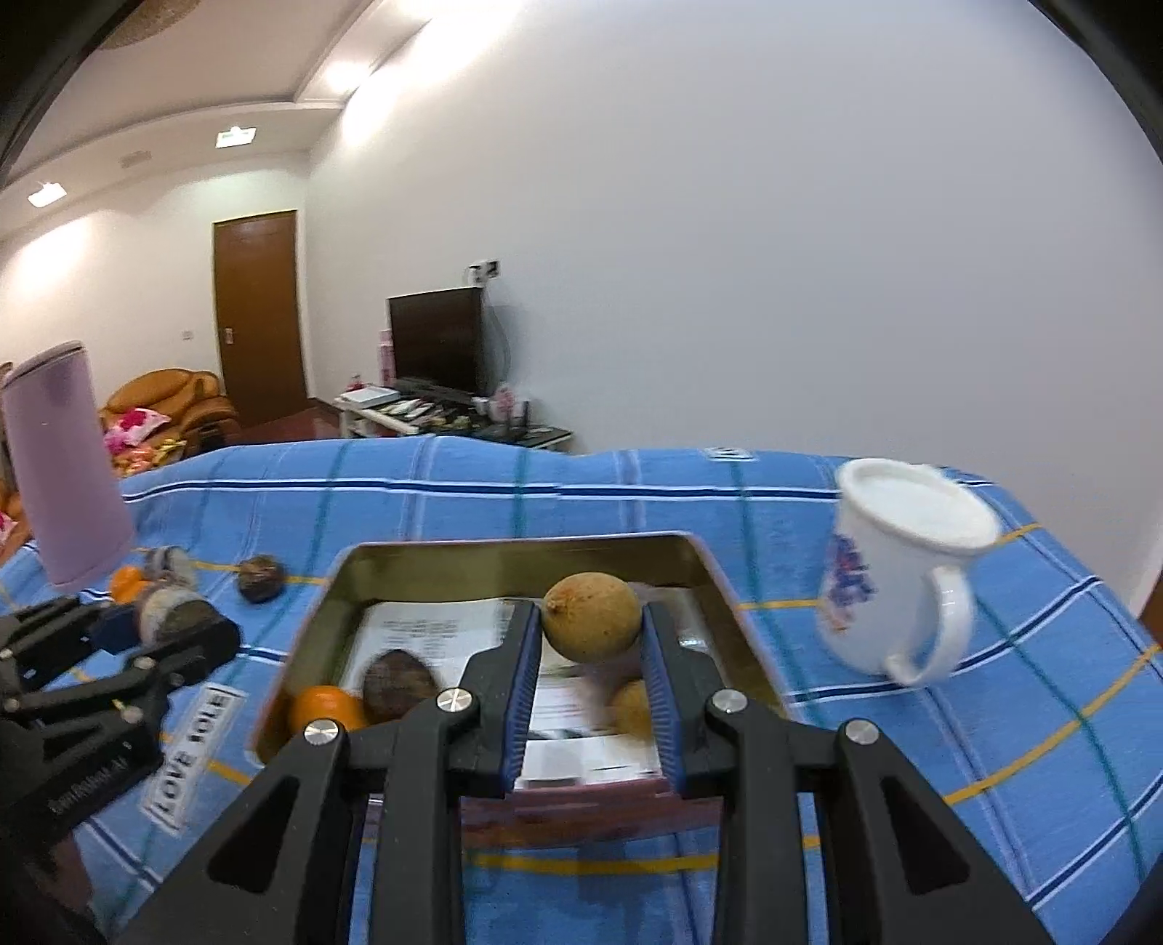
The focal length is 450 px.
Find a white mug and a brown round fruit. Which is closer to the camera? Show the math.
White mug: at (894, 595), depth ~ 17.5 cm
Brown round fruit: at (591, 615), depth ~ 11.0 cm
Depths: 11.0 < 17.5
Closer: brown round fruit
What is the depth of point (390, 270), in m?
2.190
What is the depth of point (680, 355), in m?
1.248
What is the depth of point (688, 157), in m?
0.976
